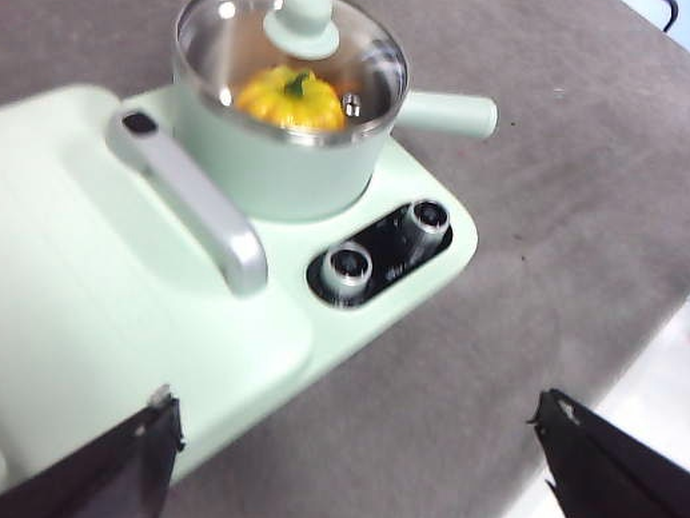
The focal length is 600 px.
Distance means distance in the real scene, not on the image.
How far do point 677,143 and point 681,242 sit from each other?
0.531 ft

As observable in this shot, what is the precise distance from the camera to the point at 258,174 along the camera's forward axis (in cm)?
39.2

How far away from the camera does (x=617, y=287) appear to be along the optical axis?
561mm

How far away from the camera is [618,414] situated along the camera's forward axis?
0.48 m

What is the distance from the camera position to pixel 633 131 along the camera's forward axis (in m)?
0.71

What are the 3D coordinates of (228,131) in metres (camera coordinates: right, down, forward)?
(-0.070, -0.077, 0.372)

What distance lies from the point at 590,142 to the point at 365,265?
1.303ft

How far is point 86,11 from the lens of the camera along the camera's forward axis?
59.0 centimetres

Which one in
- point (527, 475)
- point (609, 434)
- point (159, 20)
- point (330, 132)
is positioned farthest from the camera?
point (159, 20)

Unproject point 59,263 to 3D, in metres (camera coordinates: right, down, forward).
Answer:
(-0.158, 0.003, 0.341)

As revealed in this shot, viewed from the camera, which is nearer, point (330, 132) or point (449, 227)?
point (330, 132)

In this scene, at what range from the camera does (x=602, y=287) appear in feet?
1.82

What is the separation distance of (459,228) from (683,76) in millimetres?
538

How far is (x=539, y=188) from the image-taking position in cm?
61.1

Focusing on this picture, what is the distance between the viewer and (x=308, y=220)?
43.8 cm

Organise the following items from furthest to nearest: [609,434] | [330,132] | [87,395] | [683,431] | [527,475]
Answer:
[683,431], [527,475], [330,132], [87,395], [609,434]

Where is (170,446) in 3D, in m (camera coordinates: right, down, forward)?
(-0.034, 0.036, 0.118)

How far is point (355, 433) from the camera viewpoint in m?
0.42

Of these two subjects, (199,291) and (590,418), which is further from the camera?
(199,291)

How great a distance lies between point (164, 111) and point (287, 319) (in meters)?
0.21

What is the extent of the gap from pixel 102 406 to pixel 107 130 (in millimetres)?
179

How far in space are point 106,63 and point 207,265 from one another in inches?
11.76

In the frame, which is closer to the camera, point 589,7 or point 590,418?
point 590,418
